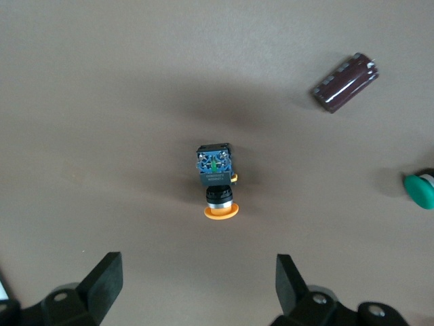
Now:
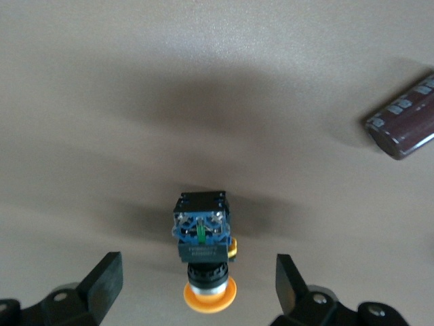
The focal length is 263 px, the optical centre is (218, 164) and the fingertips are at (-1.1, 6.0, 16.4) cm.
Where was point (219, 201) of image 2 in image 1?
[224, 147]
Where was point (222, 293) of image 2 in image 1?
[228, 208]
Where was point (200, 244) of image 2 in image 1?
[213, 173]
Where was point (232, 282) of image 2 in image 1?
[235, 204]
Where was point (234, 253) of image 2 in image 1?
[235, 180]
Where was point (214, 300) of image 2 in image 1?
[224, 212]
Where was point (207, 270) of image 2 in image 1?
[218, 191]
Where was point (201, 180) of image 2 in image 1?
[213, 137]
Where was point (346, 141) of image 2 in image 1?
[303, 105]
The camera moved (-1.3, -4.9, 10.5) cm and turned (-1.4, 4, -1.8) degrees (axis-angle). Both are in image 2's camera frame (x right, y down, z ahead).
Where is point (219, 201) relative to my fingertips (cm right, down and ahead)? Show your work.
In image 1: (224, 147)
Lens distortion: small
Corrected for the turn = (224, 147) rotated by (1.4, -4, 1.8) degrees = (206, 140)
Parallax in y = 140 - 201 = -61 px
Pixels from centre = 140 - 164 = -24 px
Depth = (focal length × move down - pixels from centre × move ahead) / parallax = (263 × (-4.9) - (-24) × 10.5) / (-61) = (-1288.7 - (-252)) / (-61) = -1036.7 / (-61) = 17.0 cm
Right of the camera = (x - centre x) × depth / focal length = (219 - 218) × 17.0 / 263 = 0.1 cm
Down from the camera = (y - centre y) × depth / focal length = (201 - 164) × 17.0 / 263 = 2.4 cm
From the fingertips = (right, down, depth) - fingertips = (0.1, 2.4, 17.0) - (-1.1, 6.0, 16.4) = (1.2, -3.6, 0.6) cm
Would the fingertips close on that exact spot? no
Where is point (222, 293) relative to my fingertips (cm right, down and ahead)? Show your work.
In image 1: (228, 208)
Lens distortion: small
Corrected for the turn = (228, 208) rotated by (1.4, -4, 1.8) degrees = (208, 201)
Parallax in y = 201 - 293 = -92 px
Pixels from centre = 201 - 164 = 37 px
Depth = (focal length × move down - pixels from centre × move ahead) / parallax = (263 × (-4.9) - 37 × 10.5) / (-92) = (-1288.7 - 388.5) / (-92) = -1677.2 / (-92) = 18.2 cm
Right of the camera = (x - centre x) × depth / focal length = (222 - 218) × 18.2 / 263 = 0.3 cm
Down from the camera = (y - centre y) × depth / focal length = (293 - 164) × 18.2 / 263 = 8.9 cm
From the fingertips = (right, down, depth) - fingertips = (0.3, 8.9, 18.2) - (-1.1, 6.0, 16.4) = (1.4, 2.9, 1.8) cm
Would the fingertips close on that exact spot? no
